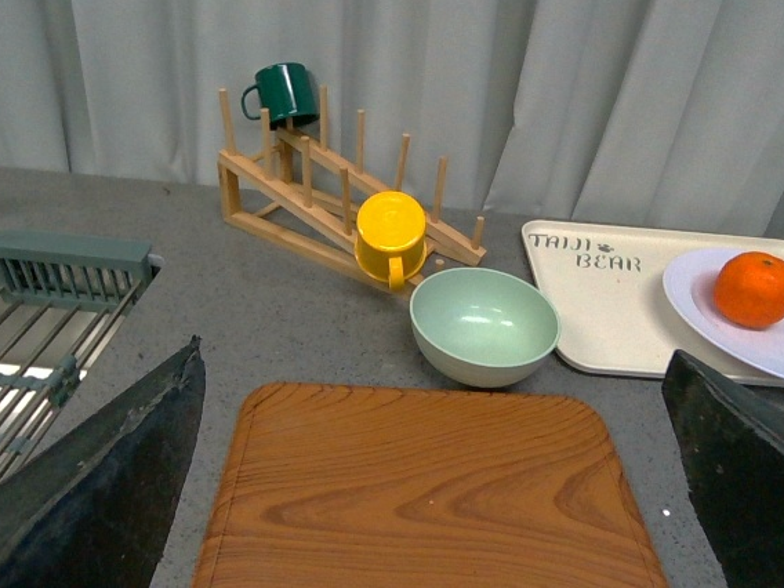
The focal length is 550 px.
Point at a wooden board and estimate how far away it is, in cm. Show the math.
Location: (421, 492)
Edges: (220, 485), (628, 485)
Size in pixels = 628 − 220 = 408 px
Real size ≈ 30.2 cm
Distance = focal length × real size ÷ size in pixels = 550 × 30.2 ÷ 408 = 40.7 cm
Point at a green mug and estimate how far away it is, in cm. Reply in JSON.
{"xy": [283, 94], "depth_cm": 67.4}
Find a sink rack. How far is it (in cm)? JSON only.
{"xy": [21, 338], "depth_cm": 60.7}
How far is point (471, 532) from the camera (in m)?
0.37
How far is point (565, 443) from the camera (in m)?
0.44
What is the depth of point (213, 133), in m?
0.76
